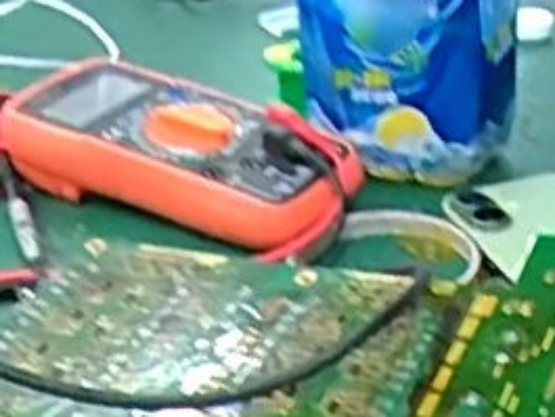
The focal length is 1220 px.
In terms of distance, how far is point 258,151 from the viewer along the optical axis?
0.568 m

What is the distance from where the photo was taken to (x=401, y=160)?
59.3 cm

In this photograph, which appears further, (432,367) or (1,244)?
(1,244)

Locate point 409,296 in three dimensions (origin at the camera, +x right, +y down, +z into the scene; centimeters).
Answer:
(4.4, 2.9, 40.2)

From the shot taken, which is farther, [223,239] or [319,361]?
[223,239]

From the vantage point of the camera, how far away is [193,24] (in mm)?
834

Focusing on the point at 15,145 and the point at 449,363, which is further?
the point at 15,145

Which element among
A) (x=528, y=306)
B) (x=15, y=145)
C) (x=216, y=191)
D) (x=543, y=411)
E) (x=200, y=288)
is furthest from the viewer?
(x=15, y=145)

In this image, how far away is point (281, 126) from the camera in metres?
0.575

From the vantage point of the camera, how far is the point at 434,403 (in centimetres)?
35.6

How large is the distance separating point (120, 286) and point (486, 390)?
0.480 ft

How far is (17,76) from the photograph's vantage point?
27.56 inches

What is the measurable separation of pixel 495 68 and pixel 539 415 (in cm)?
27.0

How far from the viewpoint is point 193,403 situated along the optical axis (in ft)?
1.225

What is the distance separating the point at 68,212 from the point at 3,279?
79mm

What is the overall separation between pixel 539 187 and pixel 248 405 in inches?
9.91

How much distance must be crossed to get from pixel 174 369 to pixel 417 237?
187 millimetres

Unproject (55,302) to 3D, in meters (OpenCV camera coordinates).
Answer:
(-0.078, 0.033, 0.436)

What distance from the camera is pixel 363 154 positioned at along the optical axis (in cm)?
60.0

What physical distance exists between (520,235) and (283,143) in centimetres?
11.7

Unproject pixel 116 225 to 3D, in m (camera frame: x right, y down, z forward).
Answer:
(-0.076, 0.008, 0.588)

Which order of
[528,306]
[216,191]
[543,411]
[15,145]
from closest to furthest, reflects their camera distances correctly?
1. [543,411]
2. [528,306]
3. [216,191]
4. [15,145]

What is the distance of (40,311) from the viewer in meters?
0.434
